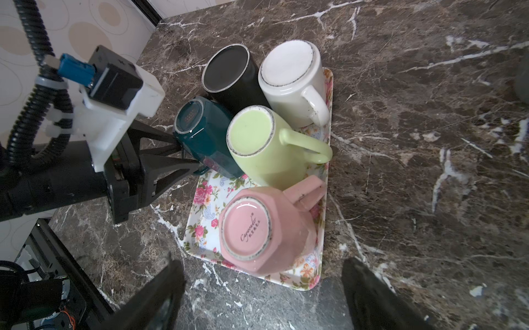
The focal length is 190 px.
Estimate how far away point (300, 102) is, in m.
0.235
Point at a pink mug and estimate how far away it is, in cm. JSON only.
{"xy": [251, 225], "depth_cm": 15.4}
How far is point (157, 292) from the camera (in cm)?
7.2
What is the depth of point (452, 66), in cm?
23.4
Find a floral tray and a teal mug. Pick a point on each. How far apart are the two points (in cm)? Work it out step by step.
Floral tray: at (200, 225), depth ≈ 30.6 cm
Teal mug: at (200, 134), depth ≈ 22.1 cm
Offset in the image plane ≈ 13.2 cm
Depth offset = 30.6 − 22.1 = 8.5 cm
Straight-line distance = √(offset in the image plane² + depth offset²) = √(13.2² + 8.5²) = 15.7 cm
